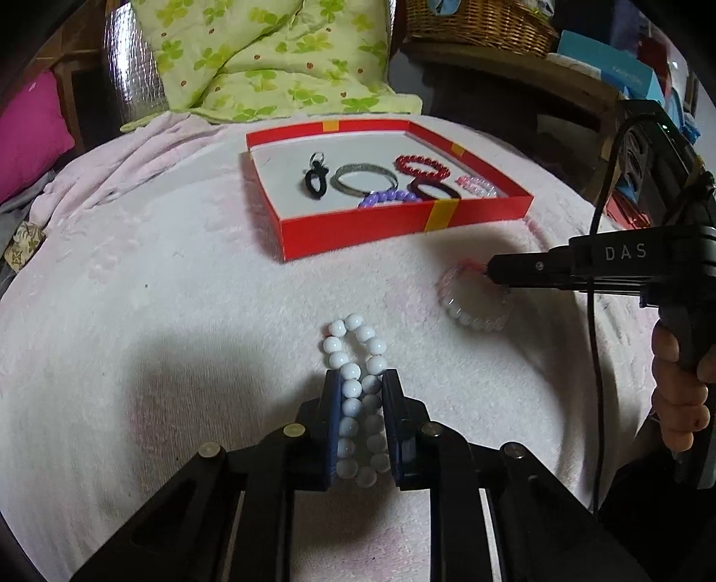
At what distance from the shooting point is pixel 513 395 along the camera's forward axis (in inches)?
5.16

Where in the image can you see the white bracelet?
(356, 394)

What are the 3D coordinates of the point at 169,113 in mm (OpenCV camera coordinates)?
(-361, -371, 333)

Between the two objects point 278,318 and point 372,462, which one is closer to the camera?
point 372,462

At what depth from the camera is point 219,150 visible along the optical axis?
0.366 meters

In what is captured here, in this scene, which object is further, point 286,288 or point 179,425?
point 286,288

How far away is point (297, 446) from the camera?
2.81 inches

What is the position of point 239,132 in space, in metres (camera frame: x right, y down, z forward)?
(-0.235, -0.347, 0.427)

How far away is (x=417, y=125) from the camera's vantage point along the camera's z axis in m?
0.365

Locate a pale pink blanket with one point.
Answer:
[179,291]

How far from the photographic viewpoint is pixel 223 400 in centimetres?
12.3

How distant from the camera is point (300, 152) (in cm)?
30.5

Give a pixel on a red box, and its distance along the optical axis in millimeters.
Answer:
(403, 224), 196 millimeters

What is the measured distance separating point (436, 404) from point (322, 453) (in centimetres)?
7.7

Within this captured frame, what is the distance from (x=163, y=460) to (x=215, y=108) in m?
0.811

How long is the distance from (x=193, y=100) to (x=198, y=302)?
2.637ft

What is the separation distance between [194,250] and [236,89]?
68.7cm

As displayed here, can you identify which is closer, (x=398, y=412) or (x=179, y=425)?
(x=398, y=412)

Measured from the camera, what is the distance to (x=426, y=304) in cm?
16.7

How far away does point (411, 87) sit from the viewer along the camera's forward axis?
2.672 ft
